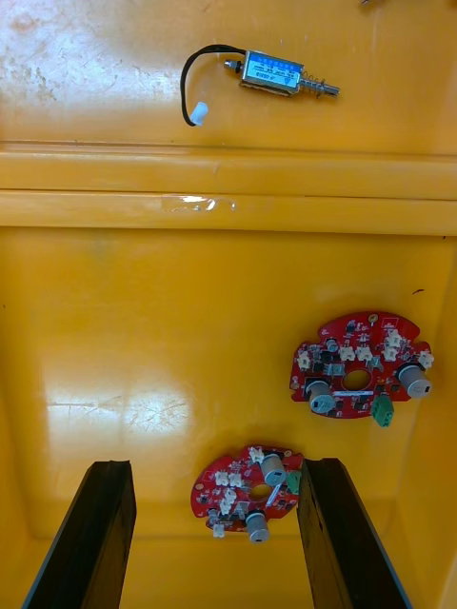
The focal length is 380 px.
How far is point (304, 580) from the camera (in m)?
0.30
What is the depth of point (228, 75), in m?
0.20
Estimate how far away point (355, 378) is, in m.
0.26
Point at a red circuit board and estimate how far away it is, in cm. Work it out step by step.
Location: (326, 360)
Edge pixels: (292, 364), (404, 364)
Size in the image = 404 - 292 = 112 px
Actual size ≈ 7.4 cm
Distance from the camera = focal length · actual size / size in the image = 380 · 7.4 / 112 = 25.1 cm
